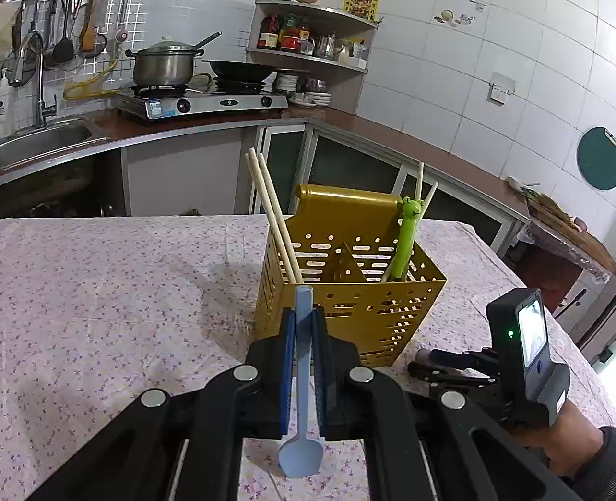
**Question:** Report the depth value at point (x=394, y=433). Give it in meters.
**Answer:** Maybe 0.054m.

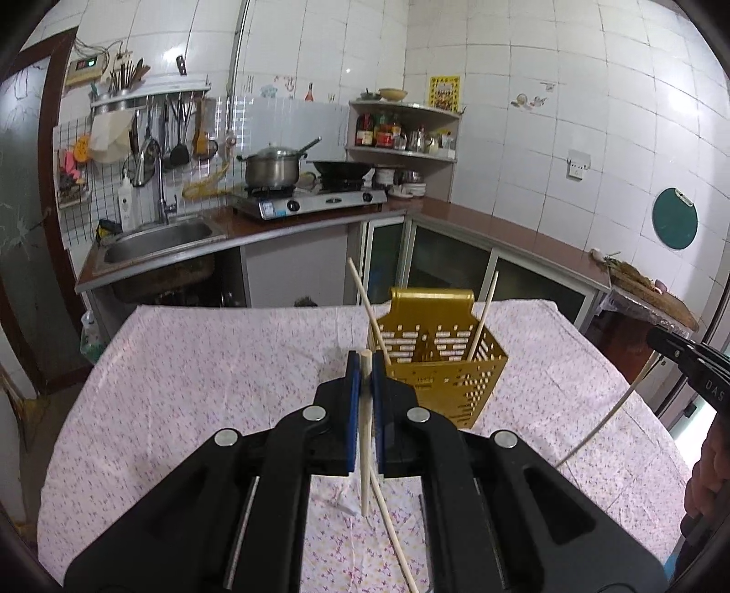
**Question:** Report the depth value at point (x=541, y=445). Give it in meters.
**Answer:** Maybe 0.300m.

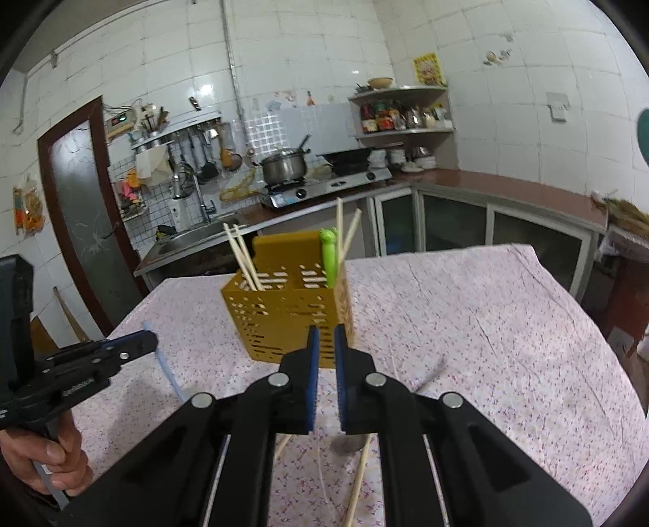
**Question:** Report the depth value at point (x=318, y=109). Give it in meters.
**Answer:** Maybe 1.539m.

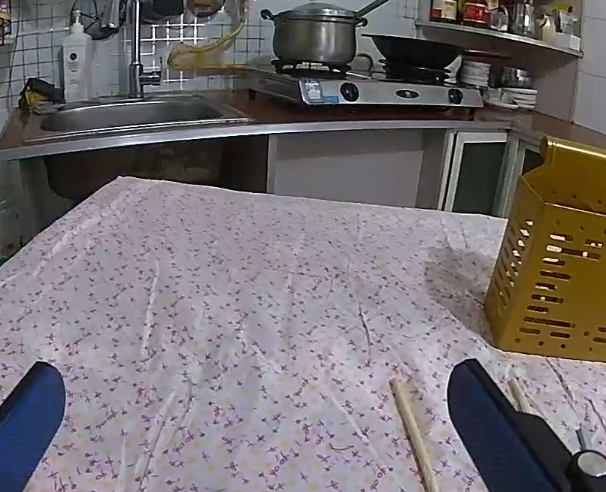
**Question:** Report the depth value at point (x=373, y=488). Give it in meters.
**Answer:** Maybe 0.233m.

